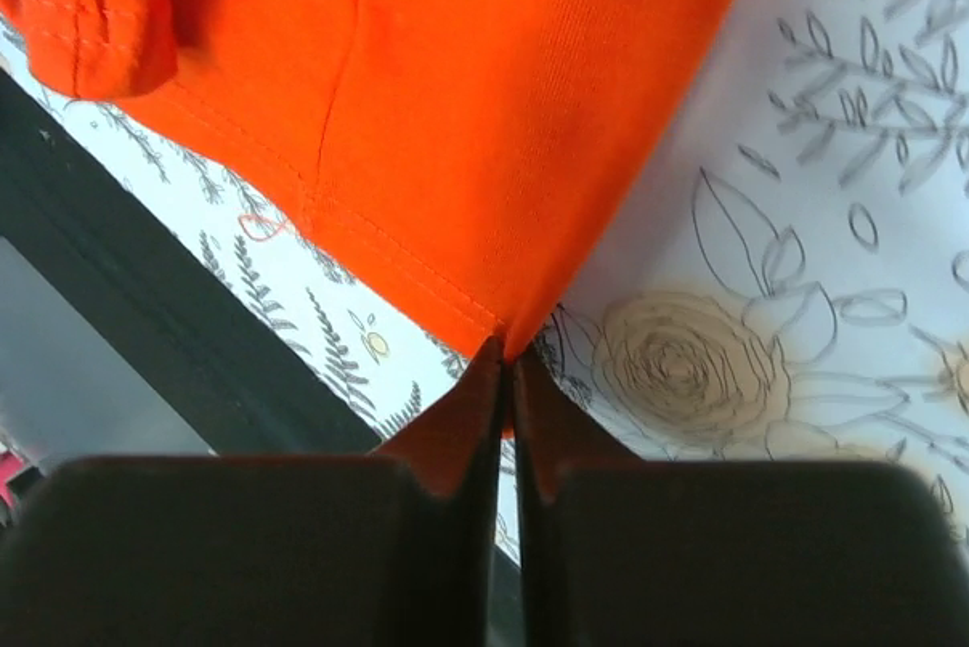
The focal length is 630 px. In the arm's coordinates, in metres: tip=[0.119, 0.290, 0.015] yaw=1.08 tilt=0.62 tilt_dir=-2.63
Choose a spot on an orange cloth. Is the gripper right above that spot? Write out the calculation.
Orange cloth: at (443, 65)
Going straight down, the gripper lands at: (512, 345)
Offset right in the image ≈ -0.013 m
Offset up in the image ≈ 0.065 m
Image right, in the arm's axes = (cos(yaw), sin(yaw)) = (cos(1.08), sin(1.08)) = (0.471, 0.882)
Image up, in the arm's axes = (-sin(yaw), cos(yaw)) = (-0.882, 0.471)
Move = offset right × image right + offset up × image up = -0.013 × (0.471, 0.882) + 0.065 × (-0.882, 0.471) = (-0.063, 0.019) m
Goal = tip + move = (0.119, 0.290) + (-0.063, 0.019) = (0.056, 0.309) m
Length of the move = √((-0.063)² + 0.019²) = 0.066 m
Lined up (within 0.02 m)? 0.066 ≥ 0.02, so no
